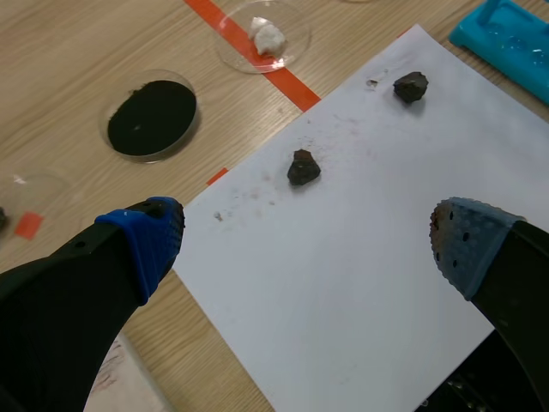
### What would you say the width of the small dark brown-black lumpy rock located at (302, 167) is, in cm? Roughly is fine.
Probably around 2 cm.

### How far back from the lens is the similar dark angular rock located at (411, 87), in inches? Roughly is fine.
About 11 in from the camera.

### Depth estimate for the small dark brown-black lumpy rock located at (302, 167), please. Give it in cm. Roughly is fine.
I'd say 26 cm.

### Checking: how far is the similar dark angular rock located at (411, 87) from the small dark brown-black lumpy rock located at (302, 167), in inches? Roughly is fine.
My estimate is 4 in.

